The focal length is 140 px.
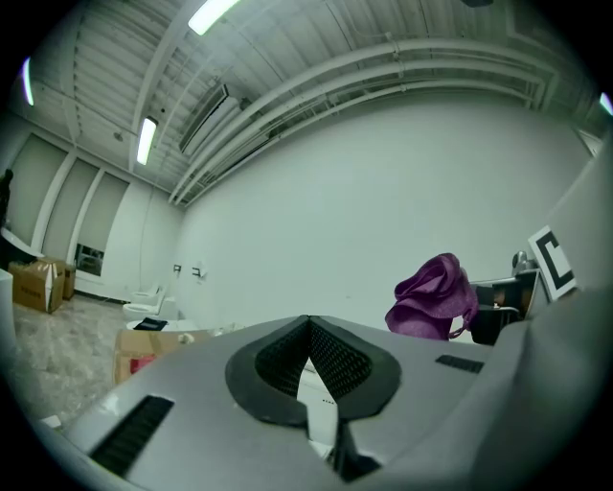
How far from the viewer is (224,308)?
1.16 meters

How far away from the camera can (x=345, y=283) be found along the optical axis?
73.6 centimetres

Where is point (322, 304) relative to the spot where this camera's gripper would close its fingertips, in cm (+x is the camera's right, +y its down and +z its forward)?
(7.4, 27.4, 64.8)

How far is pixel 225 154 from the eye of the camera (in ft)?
5.63

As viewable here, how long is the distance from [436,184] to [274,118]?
1518mm

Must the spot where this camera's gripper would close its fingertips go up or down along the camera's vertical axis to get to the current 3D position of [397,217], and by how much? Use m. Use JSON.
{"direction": "up", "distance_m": 0.201}

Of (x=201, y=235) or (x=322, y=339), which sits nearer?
(x=322, y=339)

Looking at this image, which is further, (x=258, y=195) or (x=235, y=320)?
(x=258, y=195)

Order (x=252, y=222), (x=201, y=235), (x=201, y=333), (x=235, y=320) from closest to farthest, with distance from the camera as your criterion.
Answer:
(x=201, y=333)
(x=235, y=320)
(x=252, y=222)
(x=201, y=235)

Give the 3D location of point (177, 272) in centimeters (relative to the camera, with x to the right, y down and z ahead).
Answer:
(-234.1, 50.8, 208.4)

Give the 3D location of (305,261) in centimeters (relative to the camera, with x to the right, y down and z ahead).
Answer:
(-1.4, 10.3, 89.3)

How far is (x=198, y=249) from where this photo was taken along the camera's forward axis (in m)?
1.79

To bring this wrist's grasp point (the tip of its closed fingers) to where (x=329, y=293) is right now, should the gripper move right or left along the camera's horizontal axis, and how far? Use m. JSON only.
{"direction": "right", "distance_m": 0.115}

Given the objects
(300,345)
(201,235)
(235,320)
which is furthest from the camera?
(201,235)

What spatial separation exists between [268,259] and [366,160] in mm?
1001

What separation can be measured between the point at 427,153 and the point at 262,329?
46.58 inches

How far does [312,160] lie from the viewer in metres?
1.15

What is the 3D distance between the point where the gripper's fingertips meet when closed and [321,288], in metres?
0.71

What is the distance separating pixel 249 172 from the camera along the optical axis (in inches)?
65.03

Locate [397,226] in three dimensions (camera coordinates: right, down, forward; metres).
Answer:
(0.470, -0.094, 0.686)

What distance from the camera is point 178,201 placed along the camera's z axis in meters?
2.61

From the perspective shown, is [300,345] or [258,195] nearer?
[300,345]

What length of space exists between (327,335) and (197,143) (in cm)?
253.7

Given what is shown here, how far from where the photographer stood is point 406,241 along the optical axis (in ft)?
2.11

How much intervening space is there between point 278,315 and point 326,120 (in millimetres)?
1872

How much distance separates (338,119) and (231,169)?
5.217 feet

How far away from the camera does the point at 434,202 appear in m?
0.61
